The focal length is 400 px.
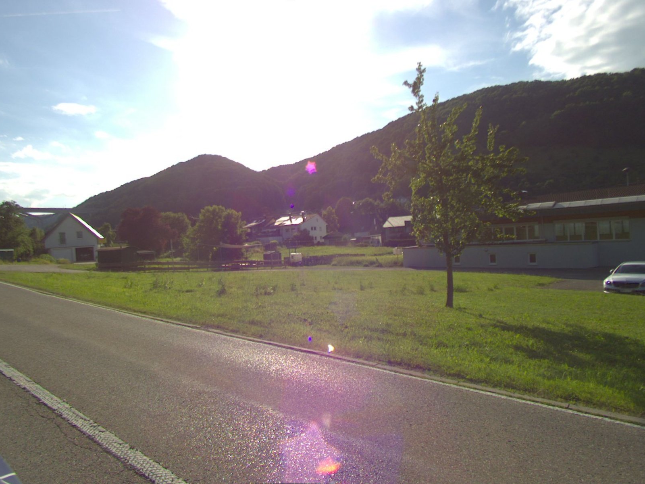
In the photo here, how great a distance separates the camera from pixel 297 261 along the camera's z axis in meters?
49.4

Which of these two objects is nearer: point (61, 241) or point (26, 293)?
point (26, 293)

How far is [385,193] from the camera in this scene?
1182 centimetres

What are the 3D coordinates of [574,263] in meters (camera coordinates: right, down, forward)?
(19.23, 1.61, 32.34)

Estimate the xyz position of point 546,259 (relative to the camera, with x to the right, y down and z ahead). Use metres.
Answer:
(17.79, 1.40, 33.52)

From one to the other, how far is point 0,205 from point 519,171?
65.3m

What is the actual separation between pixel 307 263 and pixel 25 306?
4142 centimetres

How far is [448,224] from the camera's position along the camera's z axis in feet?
34.9

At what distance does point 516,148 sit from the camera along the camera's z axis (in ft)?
37.7

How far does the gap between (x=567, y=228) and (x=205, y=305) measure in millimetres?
32428

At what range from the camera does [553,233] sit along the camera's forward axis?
114 feet

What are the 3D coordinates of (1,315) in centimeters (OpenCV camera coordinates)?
(-705, 157, 834)

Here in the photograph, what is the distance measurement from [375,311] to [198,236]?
2155 inches

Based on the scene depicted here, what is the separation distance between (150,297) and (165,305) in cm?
310

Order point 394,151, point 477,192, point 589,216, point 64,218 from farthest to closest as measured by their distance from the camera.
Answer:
point 64,218 → point 589,216 → point 394,151 → point 477,192

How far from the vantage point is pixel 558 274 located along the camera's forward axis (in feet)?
98.4

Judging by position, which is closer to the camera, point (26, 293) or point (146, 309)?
point (146, 309)

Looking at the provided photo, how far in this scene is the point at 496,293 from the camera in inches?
663

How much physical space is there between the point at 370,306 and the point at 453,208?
3.77m

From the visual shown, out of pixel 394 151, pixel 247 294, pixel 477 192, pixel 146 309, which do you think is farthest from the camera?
pixel 247 294

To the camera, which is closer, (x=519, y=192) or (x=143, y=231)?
(x=519, y=192)

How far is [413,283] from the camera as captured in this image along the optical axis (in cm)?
2259

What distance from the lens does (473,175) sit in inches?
430
